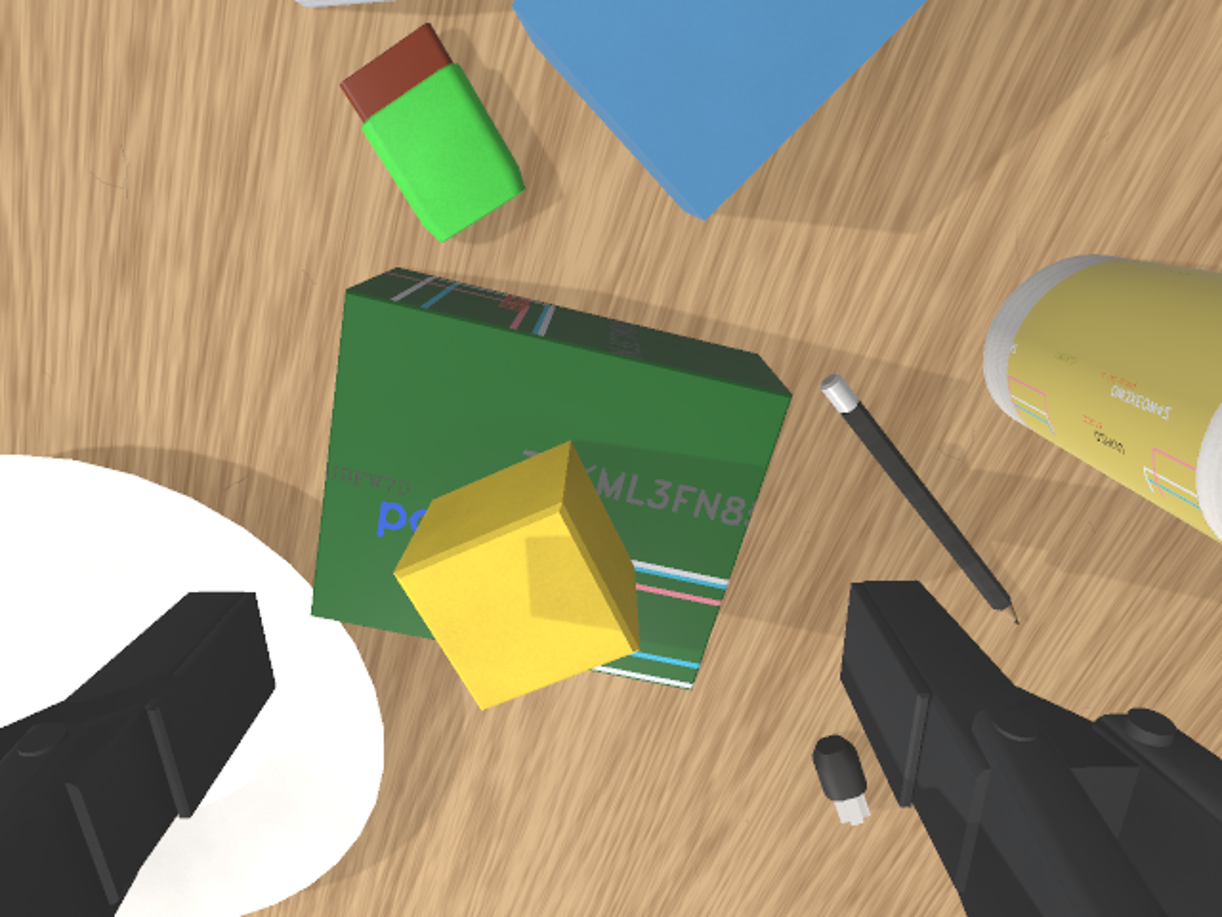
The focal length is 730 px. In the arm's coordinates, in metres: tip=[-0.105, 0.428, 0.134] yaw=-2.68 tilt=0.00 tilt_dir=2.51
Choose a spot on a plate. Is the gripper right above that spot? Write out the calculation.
Plate: pixel (111, 585)
Going straight down, the gripper lands at: (566, 537)
Error right in the image ≈ -0.164 m
Error up in the image ≈ -0.059 m
Image right, in the arm's axes = (cos(yaw), sin(yaw)) = (cos(-2.68), sin(-2.68)) = (-0.895, -0.445)
Image up, in the arm's axes = (-sin(yaw), cos(yaw)) = (0.445, -0.895)
Move = error right × image right + error up × image up = -0.164 × (-0.895, -0.445) + (-0.059) × (0.445, -0.895) = (0.121, 0.126) m
Target = tip + move = (-0.105, 0.428) + (0.121, 0.126) = (0.016, 0.554) m
Length of the move = √(0.121² + 0.126²) = 0.175 m
Lined up (within 0.02 m)? 0.175 ≥ 0.02, so no
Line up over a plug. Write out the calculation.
Plug: pixel (434, 134)
Going straight down, the gripper lands at: (566, 537)
Error right in the image ≈ -0.036 m
Error up in the image ≈ 0.082 m
Image right, in the arm's axes = (cos(yaw), sin(yaw)) = (cos(-2.68), sin(-2.68)) = (-0.895, -0.445)
Image up, in the arm's axes = (-sin(yaw), cos(yaw)) = (0.445, -0.895)
Move = error right × image right + error up × image up = -0.036 × (-0.895, -0.445) + 0.082 × (0.445, -0.895) = (0.069, -0.057) m
Target = tip + move = (-0.105, 0.428) + (0.069, -0.057) = (-0.036, 0.371) m
Length of the move = √(0.069² + (-0.057)²) = 0.089 m
Lined up before the move (within 0.02 m)? 0.089 ≥ 0.02, so no
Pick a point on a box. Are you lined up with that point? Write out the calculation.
Box: pixel (518, 398)
Going straight down, the gripper lands at: (566, 537)
Error right in the image ≈ -0.014 m
Error up in the image ≈ 0.019 m
Image right, in the arm's axes = (cos(yaw), sin(yaw)) = (cos(-2.68), sin(-2.68)) = (-0.895, -0.445)
Image up, in the arm's axes = (-sin(yaw), cos(yaw)) = (0.445, -0.895)
Move = error right × image right + error up × image up = -0.014 × (-0.895, -0.445) + 0.019 × (0.445, -0.895) = (0.021, -0.011) m
Target = tip + move = (-0.105, 0.428) + (0.021, -0.011) = (-0.084, 0.417) m
Length of the move = √(0.021² + (-0.011)²) = 0.024 m
Lined up (within 0.02 m)? 0.024 ≥ 0.02, so no
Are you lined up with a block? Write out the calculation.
Block: pixel (524, 577)
Going straight down, the gripper lands at: (566, 537)
Error right in the image ≈ -0.010 m
Error up in the image ≈ -0.009 m
Image right, in the arm's axes = (cos(yaw), sin(yaw)) = (cos(-2.68), sin(-2.68)) = (-0.895, -0.445)
Image up, in the arm's axes = (-sin(yaw), cos(yaw)) = (0.445, -0.895)
Move = error right × image right + error up × image up = -0.010 × (-0.895, -0.445) + (-0.009) × (0.445, -0.895) = (0.005, 0.013) m
Target = tip + move = (-0.105, 0.428) + (0.005, 0.013) = (-0.100, 0.441) m
Length of the move = √(0.005² + 0.013²) = 0.014 m
Lined up (within 0.02 m)? 0.014 < 0.02, so yes
